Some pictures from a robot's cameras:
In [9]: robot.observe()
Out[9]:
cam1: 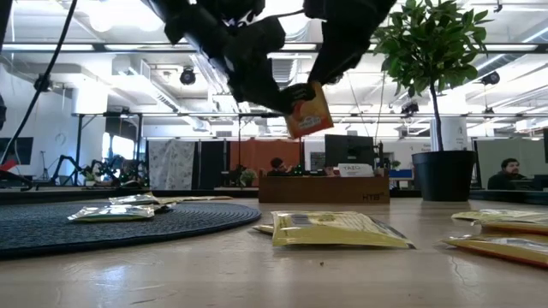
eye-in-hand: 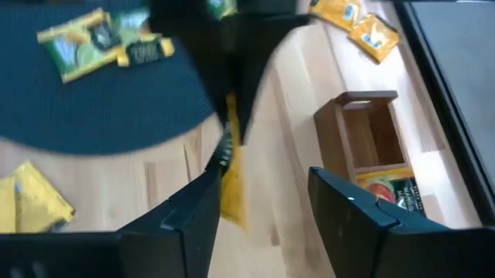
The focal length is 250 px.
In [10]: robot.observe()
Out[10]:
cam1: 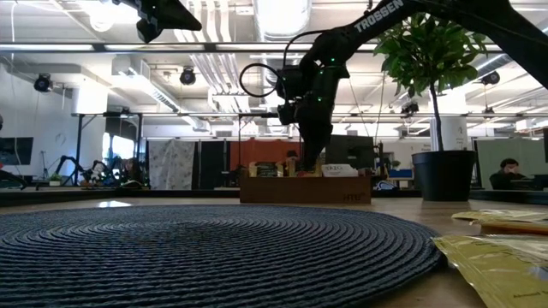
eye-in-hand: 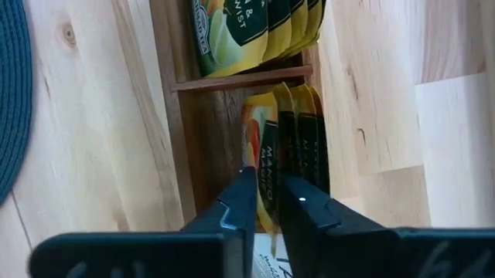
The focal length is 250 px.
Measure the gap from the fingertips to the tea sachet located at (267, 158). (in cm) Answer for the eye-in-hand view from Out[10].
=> Approximately 1.4 centimeters.
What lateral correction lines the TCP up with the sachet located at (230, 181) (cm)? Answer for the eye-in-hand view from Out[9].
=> Close to 1.7 centimeters to the left.
